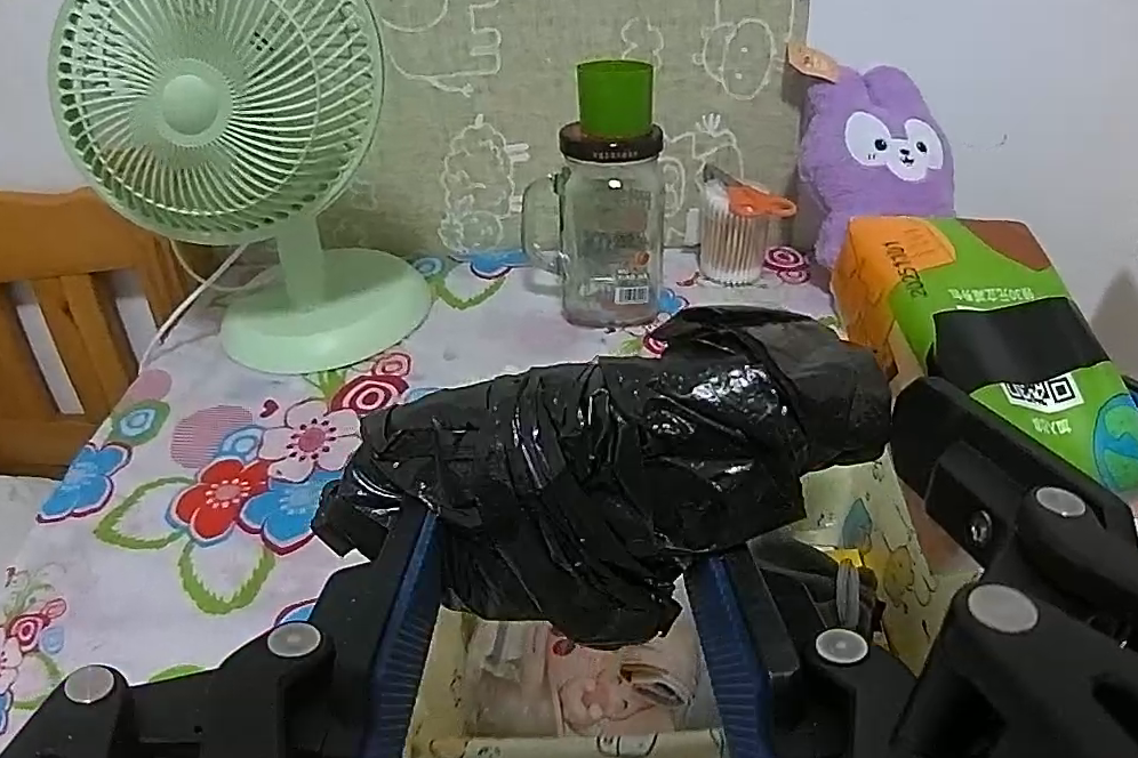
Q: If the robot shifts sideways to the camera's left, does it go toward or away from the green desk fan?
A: Toward.
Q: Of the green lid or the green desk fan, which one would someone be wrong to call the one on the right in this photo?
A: The green desk fan.
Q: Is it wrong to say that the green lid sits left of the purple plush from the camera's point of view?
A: No.
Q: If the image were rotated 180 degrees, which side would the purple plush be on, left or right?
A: Left.
